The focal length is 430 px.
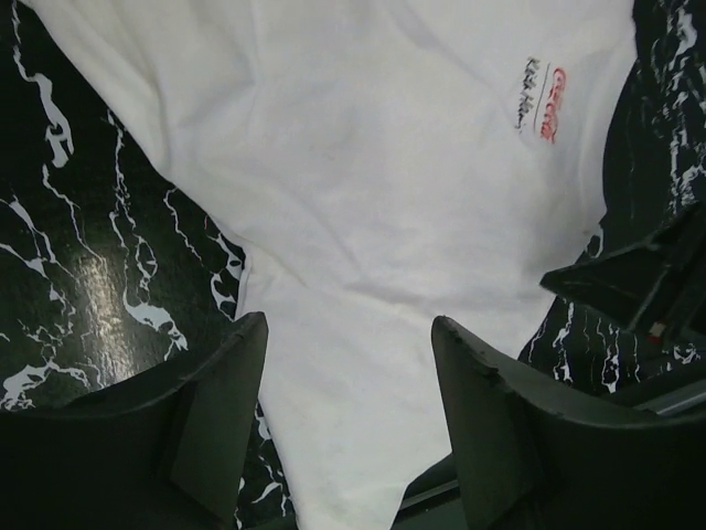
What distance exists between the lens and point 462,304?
14.30 inches

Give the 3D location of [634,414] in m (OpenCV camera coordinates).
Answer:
(0.047, 0.025, 0.072)

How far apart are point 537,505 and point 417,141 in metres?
0.297

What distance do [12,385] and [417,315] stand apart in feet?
0.905

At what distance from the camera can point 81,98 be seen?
25.4cm

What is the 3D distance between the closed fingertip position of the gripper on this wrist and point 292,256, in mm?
167

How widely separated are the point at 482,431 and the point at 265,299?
0.754 feet

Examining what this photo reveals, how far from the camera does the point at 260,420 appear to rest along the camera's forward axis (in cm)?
31.5

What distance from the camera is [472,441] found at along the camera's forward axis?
0.102 meters

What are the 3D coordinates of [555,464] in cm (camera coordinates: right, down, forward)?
(2.8, 2.8, 6.0)

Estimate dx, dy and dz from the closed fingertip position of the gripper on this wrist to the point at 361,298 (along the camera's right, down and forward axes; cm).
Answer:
(0.7, 0.3, 18.2)

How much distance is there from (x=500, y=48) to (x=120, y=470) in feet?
1.272

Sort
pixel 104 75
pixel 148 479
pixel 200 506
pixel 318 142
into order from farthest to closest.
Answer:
1. pixel 318 142
2. pixel 104 75
3. pixel 200 506
4. pixel 148 479

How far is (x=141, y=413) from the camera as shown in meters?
0.064

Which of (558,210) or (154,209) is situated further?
(558,210)

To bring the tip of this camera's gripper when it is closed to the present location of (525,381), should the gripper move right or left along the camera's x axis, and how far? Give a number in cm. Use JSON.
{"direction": "right", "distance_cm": 3.7}

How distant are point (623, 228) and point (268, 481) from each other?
0.398 meters

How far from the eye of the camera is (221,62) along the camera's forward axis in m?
0.279

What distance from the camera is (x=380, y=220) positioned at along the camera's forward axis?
329mm

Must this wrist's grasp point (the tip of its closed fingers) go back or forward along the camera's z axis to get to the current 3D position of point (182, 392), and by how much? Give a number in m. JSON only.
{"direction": "back", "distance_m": 0.070}

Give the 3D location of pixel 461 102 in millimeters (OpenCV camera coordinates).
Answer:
(85, -133, 340)

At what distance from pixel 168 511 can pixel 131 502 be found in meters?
0.013

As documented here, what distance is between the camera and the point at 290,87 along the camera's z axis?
296 millimetres

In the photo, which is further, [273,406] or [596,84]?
[596,84]

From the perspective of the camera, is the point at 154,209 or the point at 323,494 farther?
the point at 323,494

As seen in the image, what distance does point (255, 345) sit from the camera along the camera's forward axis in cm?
13.3

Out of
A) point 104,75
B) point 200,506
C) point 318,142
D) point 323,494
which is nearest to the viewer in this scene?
point 200,506
